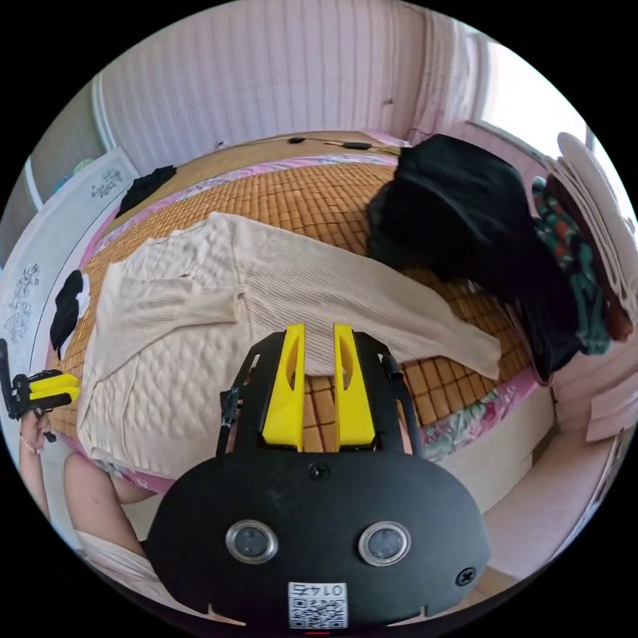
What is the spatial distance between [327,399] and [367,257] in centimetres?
23.1

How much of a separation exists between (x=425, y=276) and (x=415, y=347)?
0.452 ft

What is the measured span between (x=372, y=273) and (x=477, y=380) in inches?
9.09

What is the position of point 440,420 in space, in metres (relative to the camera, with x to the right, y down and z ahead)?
(0.154, 0.121, 0.190)

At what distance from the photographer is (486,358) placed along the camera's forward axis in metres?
0.21

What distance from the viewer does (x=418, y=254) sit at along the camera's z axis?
0.28 metres

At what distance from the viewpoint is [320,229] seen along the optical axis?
1.128 feet

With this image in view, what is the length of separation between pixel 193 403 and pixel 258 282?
0.654ft

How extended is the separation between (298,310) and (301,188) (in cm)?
40.5

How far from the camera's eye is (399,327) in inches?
9.54

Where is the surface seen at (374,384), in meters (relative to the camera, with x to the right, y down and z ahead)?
(0.023, 0.026, 0.076)

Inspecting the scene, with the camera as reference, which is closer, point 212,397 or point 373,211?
point 212,397

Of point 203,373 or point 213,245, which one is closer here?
point 203,373

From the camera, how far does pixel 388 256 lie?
285 mm

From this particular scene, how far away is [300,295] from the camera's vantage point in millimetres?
267

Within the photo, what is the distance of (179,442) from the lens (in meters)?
0.17

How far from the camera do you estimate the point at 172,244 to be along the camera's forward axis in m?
0.36

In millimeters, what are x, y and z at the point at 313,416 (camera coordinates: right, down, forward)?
(-8, 104, 197)

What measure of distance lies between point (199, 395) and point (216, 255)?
0.853ft

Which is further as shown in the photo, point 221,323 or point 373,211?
point 373,211

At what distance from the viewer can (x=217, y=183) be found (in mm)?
529
